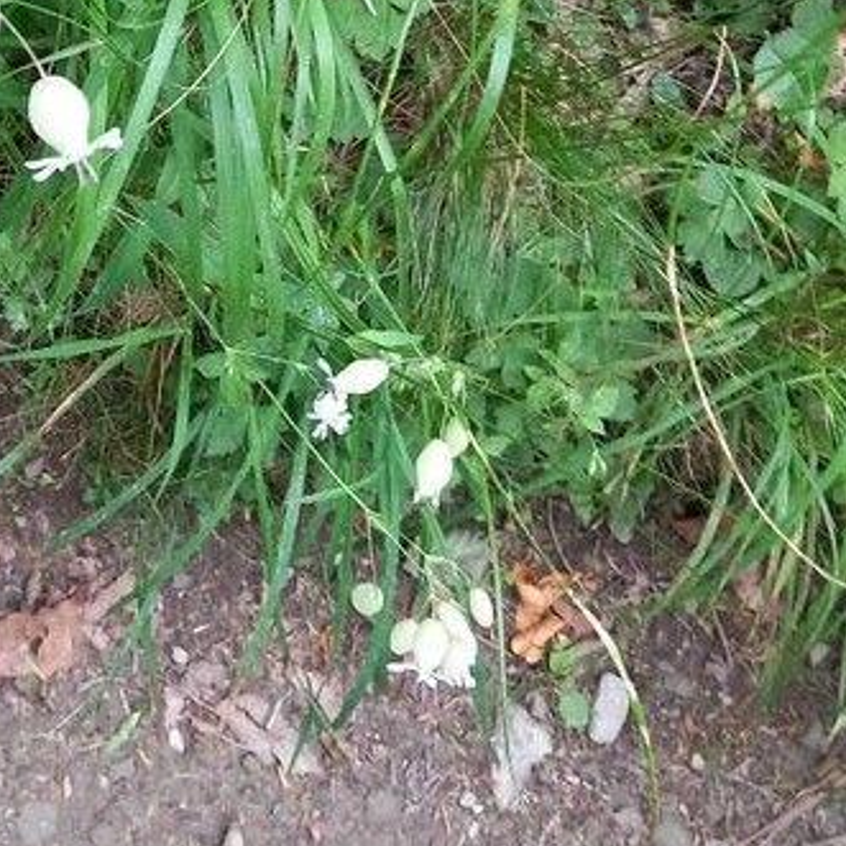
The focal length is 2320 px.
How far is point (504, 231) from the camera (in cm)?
75.3
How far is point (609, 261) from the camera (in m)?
0.760
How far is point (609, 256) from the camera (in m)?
0.760
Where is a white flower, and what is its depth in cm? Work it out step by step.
Position in the image: (65, 129)
Endpoints: (44, 75), (90, 177)
Size in pixels = √((90 − 44)² + (177 − 75)²) = 112 px
Actual size ≈ 2.8 cm
Distance = focal length × actual size / size in pixels = 2320 × 2.8 / 112 = 58.0 cm
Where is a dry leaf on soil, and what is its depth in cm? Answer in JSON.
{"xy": [42, 637], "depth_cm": 76.6}
